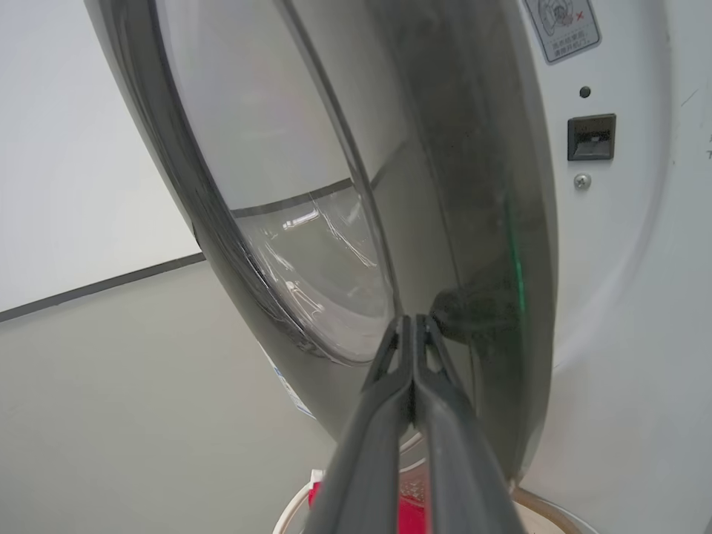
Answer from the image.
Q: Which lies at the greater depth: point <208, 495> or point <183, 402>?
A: point <183, 402>
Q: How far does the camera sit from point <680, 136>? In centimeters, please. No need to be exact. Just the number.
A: 14
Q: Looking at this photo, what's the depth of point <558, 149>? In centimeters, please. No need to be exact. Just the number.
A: 19
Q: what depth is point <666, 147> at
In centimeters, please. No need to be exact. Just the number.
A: 14
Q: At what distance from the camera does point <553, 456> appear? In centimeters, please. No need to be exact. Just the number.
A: 30
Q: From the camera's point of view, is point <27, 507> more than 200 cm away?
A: nope
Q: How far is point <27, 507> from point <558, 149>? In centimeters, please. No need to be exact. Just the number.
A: 108
